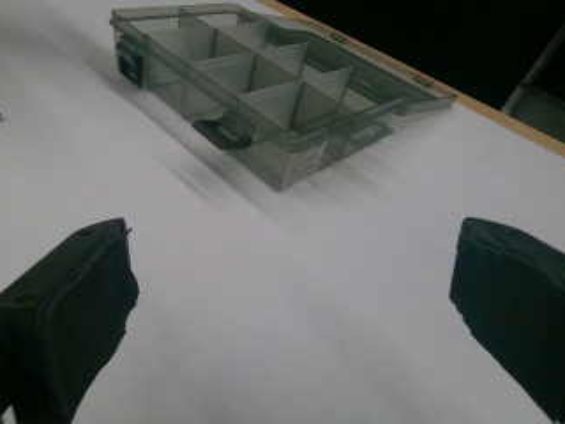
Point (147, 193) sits 21.1 cm from the camera.
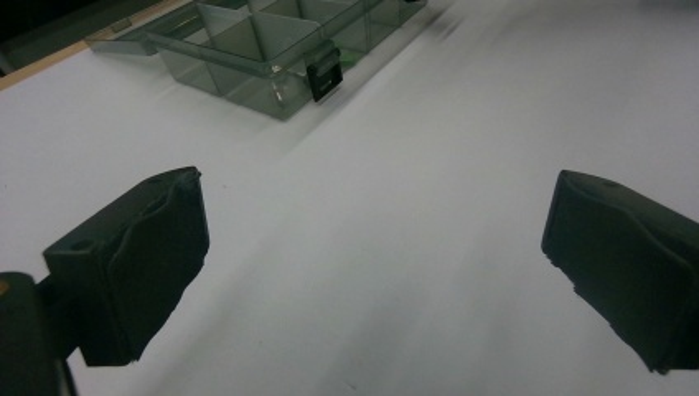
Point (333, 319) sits 13.8 cm from the camera.
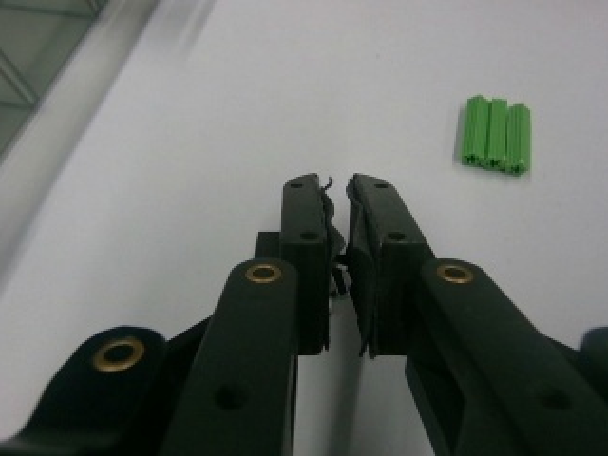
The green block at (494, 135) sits 12.5 cm from the camera.
